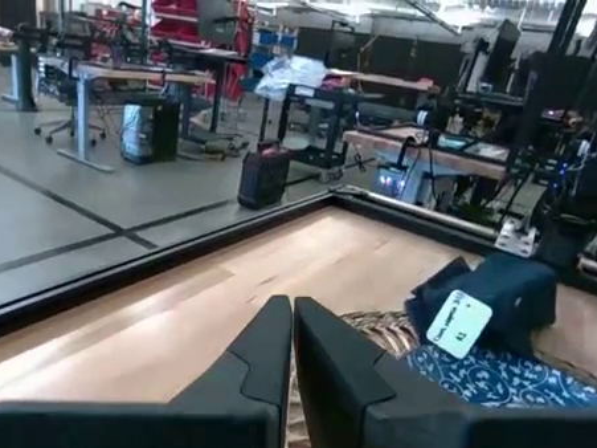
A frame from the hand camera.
**How long is it, the white tag seen at (463, 317)?**
53 millimetres

**Guess how far the white tag seen at (463, 317) is from the lens.**
376 millimetres

